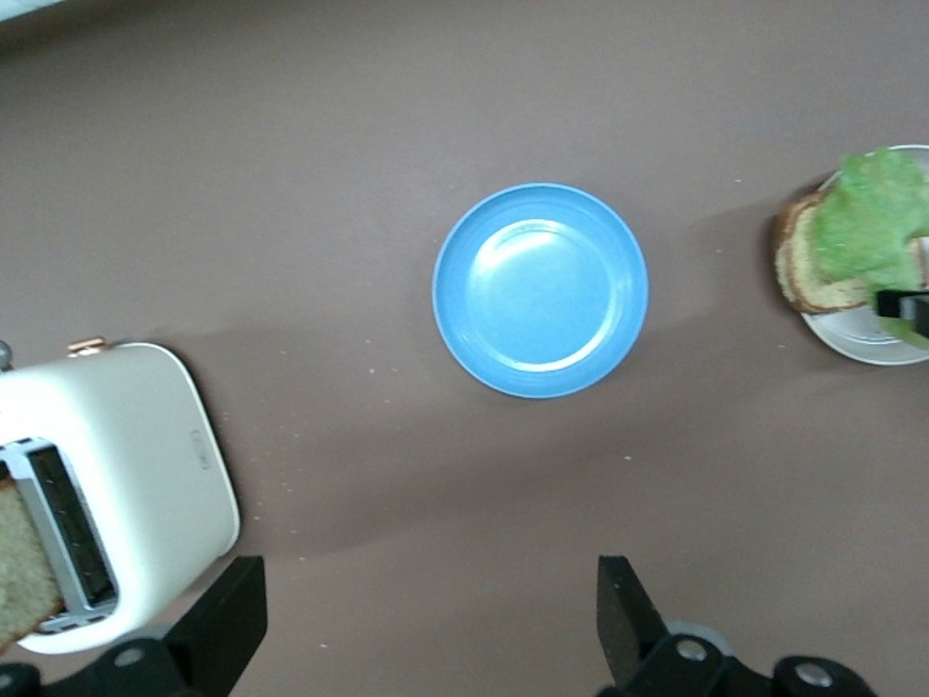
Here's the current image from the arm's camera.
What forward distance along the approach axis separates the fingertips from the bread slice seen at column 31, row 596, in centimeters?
23.4 centimeters

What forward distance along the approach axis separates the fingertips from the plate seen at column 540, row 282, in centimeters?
38.0 centimeters

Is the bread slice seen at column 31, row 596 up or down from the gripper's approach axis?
down

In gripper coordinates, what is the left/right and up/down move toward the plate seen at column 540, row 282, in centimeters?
right 7.7 centimeters; up 9.8 centimeters

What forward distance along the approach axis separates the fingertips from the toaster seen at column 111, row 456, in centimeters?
25.3 centimeters

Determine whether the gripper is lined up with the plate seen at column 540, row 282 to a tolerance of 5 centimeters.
no

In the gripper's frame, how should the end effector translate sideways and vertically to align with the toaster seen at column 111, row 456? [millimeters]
left 260 millimeters; down 37 millimeters

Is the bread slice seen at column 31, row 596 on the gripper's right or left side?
left

